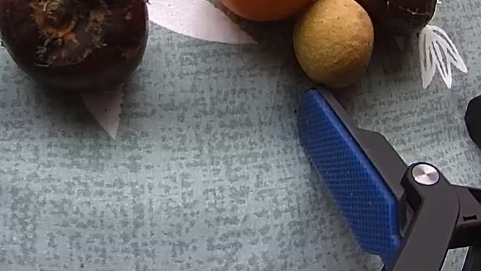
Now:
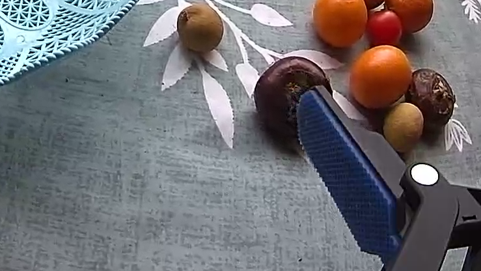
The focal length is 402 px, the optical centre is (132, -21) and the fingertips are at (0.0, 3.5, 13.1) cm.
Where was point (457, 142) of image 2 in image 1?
[443, 71]
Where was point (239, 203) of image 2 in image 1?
out of view
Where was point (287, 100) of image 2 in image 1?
[38, 26]
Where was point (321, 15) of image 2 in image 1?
out of view
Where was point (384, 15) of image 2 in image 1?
out of view
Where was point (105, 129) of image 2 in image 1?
out of view
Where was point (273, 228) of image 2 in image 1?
[25, 267]
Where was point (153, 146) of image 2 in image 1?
out of view
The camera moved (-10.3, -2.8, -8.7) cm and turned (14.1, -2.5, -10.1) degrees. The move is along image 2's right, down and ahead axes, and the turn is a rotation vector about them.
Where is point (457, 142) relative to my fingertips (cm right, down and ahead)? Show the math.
Match in image 1: (443, 71)
Lens distortion: too large to triangulate
Depth: about 17.9 cm
Right of the camera: about 21.1 cm
Down from the camera: about 10.6 cm
From the fingertips = (right, down, depth) - fingertips = (21.1, 10.6, 17.9) - (0.0, 3.5, 13.1) = (21.1, 7.1, 4.8) cm
Would the fingertips close on that exact spot? no
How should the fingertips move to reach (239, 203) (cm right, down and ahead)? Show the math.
Match in image 1: out of view, so can't triangulate
Depth: about 16.1 cm
Right of the camera: about 5.0 cm
Down from the camera: about 10.4 cm
From the fingertips = (right, down, depth) - fingertips = (5.0, 10.4, 16.1) - (0.0, 3.5, 13.1) = (5.0, 6.9, 3.0) cm
Would the fingertips close on that exact spot? no
